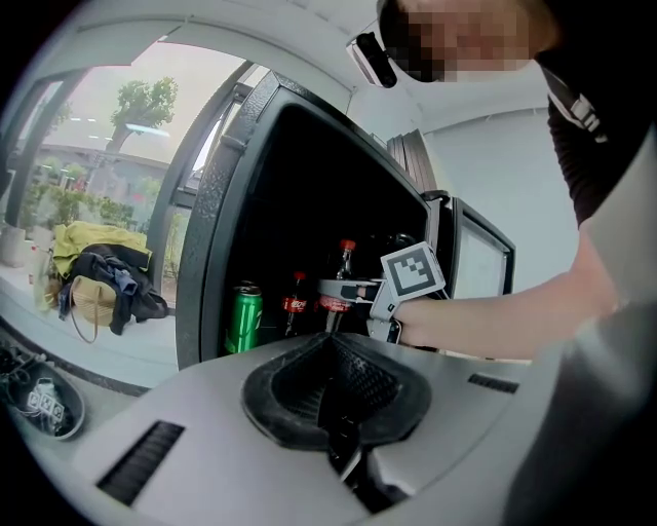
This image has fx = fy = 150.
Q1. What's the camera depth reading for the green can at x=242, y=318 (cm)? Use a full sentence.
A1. The green can at x=242, y=318 appears at a camera distance of 22.3 cm.

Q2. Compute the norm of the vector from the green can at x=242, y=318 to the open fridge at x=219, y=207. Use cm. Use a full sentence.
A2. The straight-line distance between the green can at x=242, y=318 and the open fridge at x=219, y=207 is 18.9 cm.

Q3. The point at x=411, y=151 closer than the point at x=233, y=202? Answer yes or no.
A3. No.

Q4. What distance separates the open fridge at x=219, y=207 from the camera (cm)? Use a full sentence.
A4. Measured from the camera, the open fridge at x=219, y=207 is 10.4 cm away.

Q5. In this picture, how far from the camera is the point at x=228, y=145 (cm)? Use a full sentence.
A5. Relative to the camera, the point at x=228, y=145 sits at a depth of 9.5 cm.

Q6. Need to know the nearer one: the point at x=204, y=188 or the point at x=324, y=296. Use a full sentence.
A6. Comparing the point at x=204, y=188 with the point at x=324, y=296, the nearer to the camera is the point at x=204, y=188.

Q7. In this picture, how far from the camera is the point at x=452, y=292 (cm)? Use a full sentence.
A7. The camera is separated from the point at x=452, y=292 by 23.9 cm.

